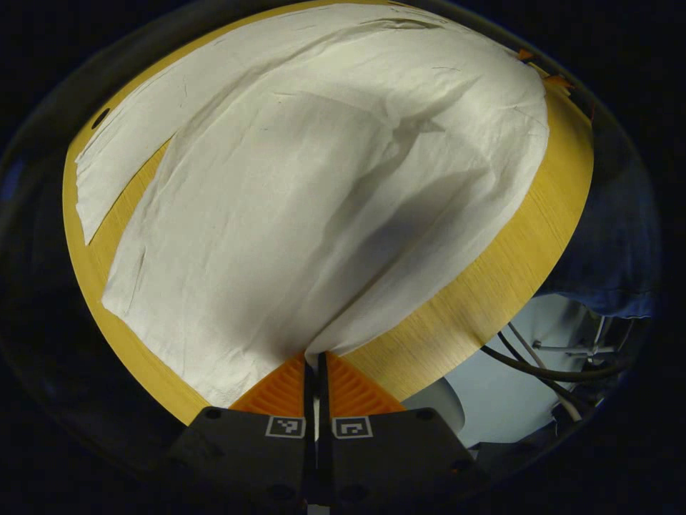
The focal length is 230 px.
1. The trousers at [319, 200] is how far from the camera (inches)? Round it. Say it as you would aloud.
Five inches
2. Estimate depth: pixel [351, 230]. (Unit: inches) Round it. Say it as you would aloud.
Five inches
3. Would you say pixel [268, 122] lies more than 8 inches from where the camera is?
Nope
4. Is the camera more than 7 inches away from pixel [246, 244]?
Nope
